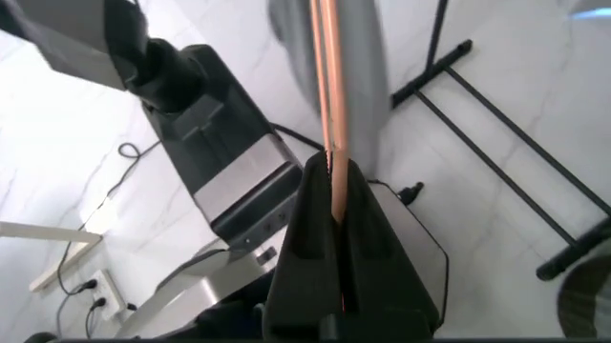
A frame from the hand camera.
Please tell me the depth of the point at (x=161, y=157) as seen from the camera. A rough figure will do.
It's 137 centimetres away.
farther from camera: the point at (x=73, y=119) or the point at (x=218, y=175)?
The point at (x=73, y=119) is further away.
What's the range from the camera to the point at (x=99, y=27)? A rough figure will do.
It's 31 centimetres away.
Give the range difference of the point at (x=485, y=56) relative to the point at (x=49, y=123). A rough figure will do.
-48 centimetres, approximately.
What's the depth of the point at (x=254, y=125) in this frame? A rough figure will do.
It's about 43 centimetres away.
